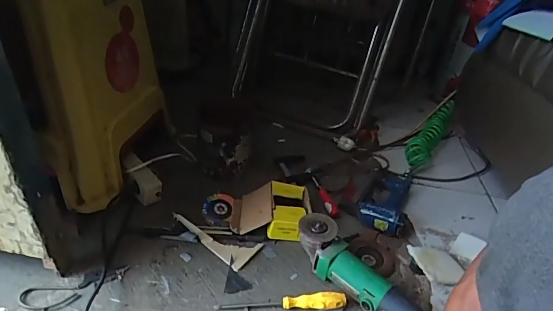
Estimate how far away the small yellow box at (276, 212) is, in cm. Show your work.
Opposite edges: (231, 212), (312, 212)
True span parallel to the image plane ~ 17.0 cm
Apparent span = 312 - 231 = 81 px
Focal length ~ 390 px
Distance = focal length * true span / apparent span = 390 * 17.0 / 81 = 81.9 cm
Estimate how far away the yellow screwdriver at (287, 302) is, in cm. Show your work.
Opposite edges: (215, 309), (344, 293)
True span parallel to the image plane ~ 22.4 cm
Apparent span = sqrt((344 - 215)**2 + (309 - 293)**2) = 130 px
Distance = focal length * true span / apparent span = 390 * 22.4 / 130 = 67.2 cm
